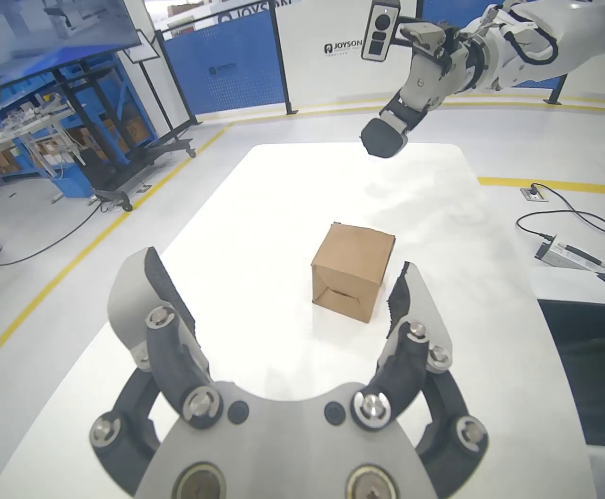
The real width of the carton located at column 351, row 278 is roughly 77 mm.
Taking its longest dimension, the carton located at column 351, row 278 measures about 113 mm.
